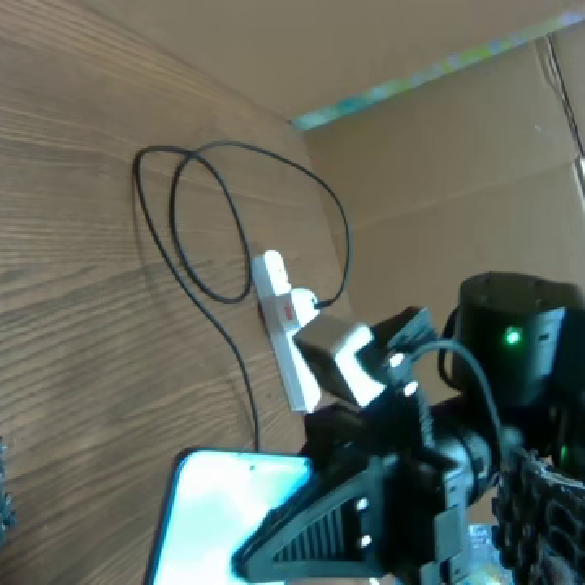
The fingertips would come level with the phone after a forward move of 0.105 m.
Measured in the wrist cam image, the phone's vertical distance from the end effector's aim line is 0.111 m down.
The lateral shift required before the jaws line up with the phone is 0.012 m left.
